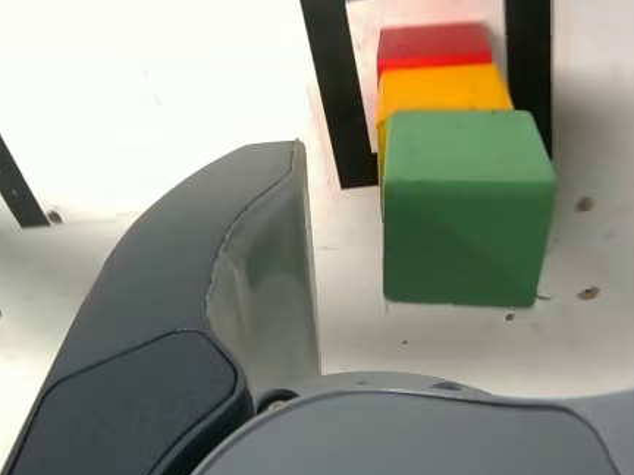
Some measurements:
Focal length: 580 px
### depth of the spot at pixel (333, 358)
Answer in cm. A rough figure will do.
Approx. 35 centimeters.

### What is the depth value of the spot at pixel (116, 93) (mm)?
Approx. 266 millimeters.

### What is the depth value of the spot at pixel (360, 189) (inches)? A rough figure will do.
Approx. 11 inches.

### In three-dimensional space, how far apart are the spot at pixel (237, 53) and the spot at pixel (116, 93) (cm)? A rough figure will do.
Approx. 6 centimeters.

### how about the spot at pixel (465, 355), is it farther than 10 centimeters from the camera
Yes.

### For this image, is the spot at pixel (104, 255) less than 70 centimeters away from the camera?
Yes.

